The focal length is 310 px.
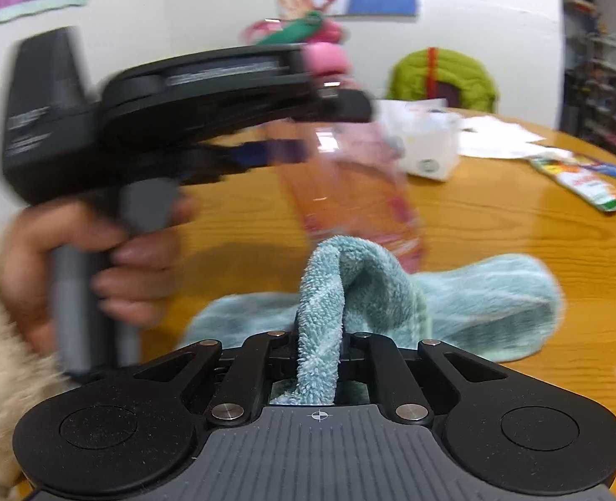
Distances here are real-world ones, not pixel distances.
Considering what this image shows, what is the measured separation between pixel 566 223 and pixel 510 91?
1463mm

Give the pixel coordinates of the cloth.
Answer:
(484, 305)

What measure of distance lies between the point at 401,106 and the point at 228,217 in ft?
0.808

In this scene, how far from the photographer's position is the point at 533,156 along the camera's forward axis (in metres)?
0.363

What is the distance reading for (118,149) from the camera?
0.358 feet

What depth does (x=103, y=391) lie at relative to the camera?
0.183 feet

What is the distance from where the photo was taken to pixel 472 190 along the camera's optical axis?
1.029 ft

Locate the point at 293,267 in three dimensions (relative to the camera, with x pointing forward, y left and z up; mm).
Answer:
(248, 12, -14)

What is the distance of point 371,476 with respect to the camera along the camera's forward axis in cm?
4.0

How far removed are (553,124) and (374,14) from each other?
112.7 cm

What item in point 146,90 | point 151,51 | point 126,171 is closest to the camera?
point 146,90

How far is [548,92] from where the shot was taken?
112.1cm

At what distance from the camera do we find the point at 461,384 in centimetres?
6.3

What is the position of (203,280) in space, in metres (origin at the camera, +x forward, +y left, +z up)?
(0.250, 0.088, -0.025)

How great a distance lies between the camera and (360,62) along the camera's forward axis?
52.55 inches

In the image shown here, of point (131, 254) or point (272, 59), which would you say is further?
point (131, 254)

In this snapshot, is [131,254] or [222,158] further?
[222,158]

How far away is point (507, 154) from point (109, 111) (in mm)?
481
